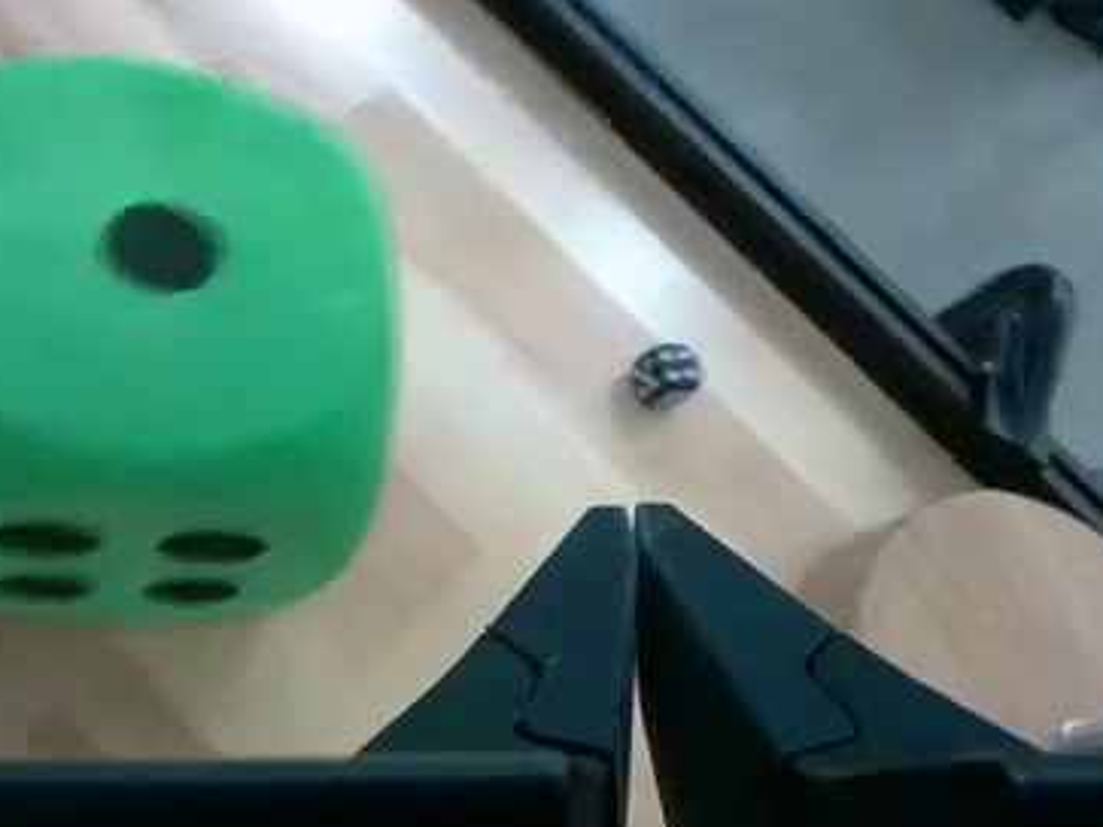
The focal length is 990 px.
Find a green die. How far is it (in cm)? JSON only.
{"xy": [126, 348], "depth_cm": 14.2}
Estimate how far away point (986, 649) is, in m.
0.25
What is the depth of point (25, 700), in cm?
18.6
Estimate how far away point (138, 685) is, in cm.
19.5
